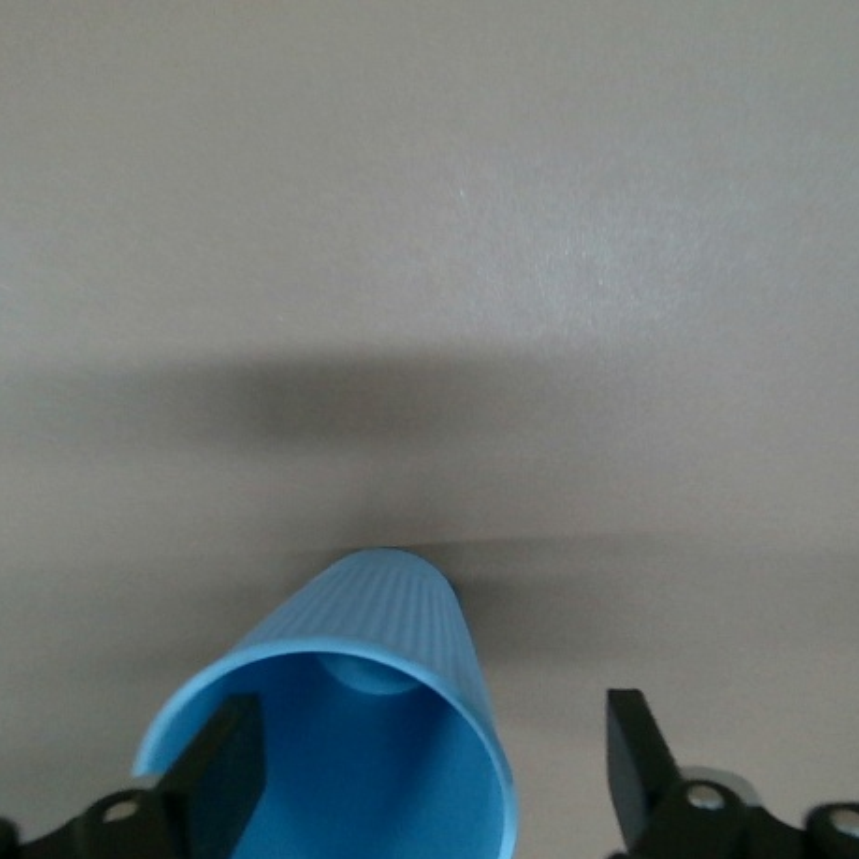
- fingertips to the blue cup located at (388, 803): 1 in to the left / 2 in down / 2 in forward
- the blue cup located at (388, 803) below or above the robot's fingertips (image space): below
